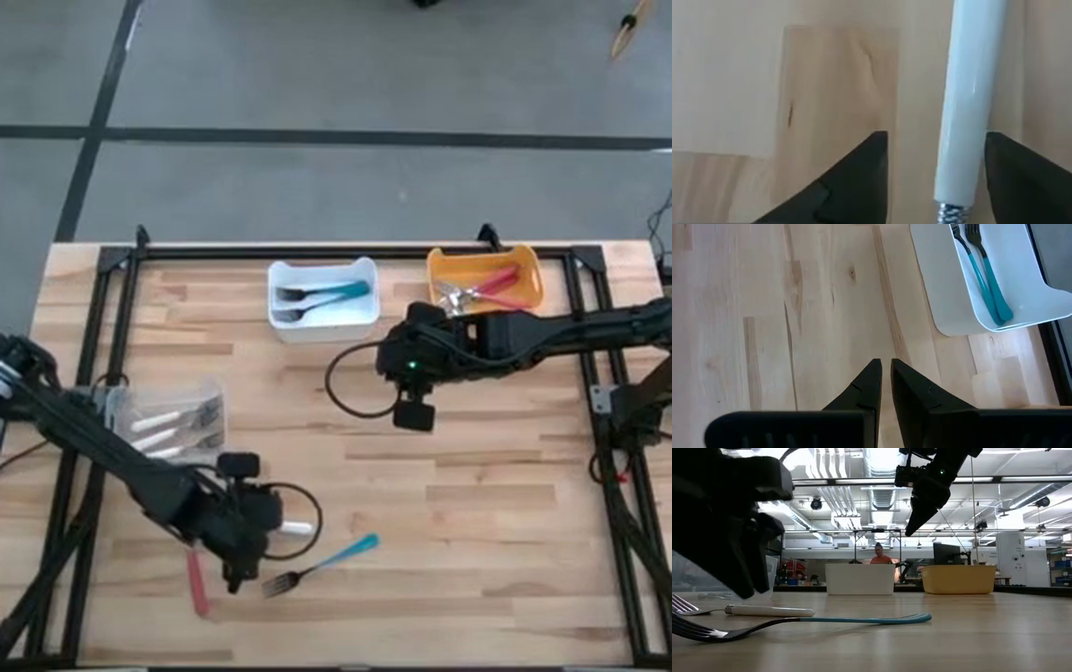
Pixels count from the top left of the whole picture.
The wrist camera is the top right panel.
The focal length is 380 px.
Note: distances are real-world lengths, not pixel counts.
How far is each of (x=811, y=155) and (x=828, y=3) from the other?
0.184 ft

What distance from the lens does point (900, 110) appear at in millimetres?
134

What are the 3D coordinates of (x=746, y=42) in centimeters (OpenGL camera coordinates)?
(-4.7, 2.7, -14.5)

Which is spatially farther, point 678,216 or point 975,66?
point 678,216

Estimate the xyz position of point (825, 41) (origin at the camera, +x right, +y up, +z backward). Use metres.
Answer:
(-0.017, 0.026, -0.140)

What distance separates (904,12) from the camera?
5.31 inches

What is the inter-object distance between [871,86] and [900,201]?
0.137 ft

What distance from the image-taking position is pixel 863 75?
13.7 centimetres

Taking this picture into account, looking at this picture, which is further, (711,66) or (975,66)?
(711,66)

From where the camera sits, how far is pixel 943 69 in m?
0.132

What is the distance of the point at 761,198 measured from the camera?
0.467 feet

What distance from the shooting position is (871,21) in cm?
13.7

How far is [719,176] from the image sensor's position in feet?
0.477

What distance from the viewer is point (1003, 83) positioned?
128 mm

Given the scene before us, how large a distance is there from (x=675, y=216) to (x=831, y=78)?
77mm

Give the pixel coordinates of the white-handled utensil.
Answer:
[970,78]

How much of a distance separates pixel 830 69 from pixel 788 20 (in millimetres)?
25
